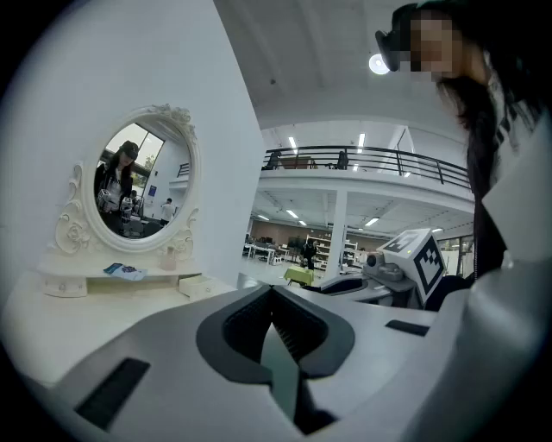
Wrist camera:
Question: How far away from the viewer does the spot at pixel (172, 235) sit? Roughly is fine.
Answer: 0.6 meters

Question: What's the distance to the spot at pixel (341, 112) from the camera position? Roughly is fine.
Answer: 3.1 meters

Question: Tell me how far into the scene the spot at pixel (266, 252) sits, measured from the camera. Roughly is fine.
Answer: 5.6 meters

